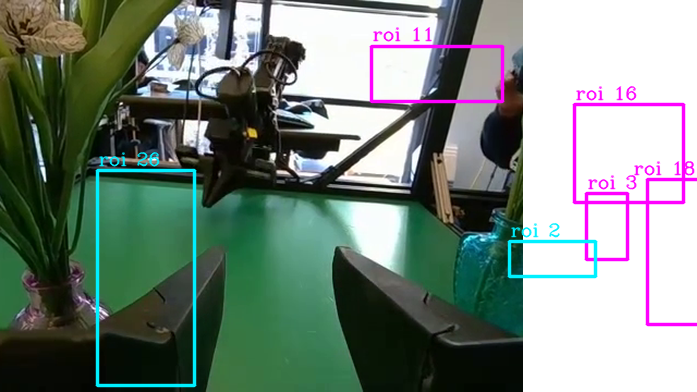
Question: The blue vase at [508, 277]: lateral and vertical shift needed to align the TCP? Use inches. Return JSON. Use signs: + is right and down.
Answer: {"right_in": 9.6, "down_in": 5.2}

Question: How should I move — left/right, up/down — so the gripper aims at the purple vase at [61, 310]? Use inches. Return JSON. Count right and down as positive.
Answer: {"right_in": -4.2, "down_in": 2.4}

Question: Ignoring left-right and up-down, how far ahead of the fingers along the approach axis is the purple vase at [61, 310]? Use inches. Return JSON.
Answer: {"value_in": 2.1}

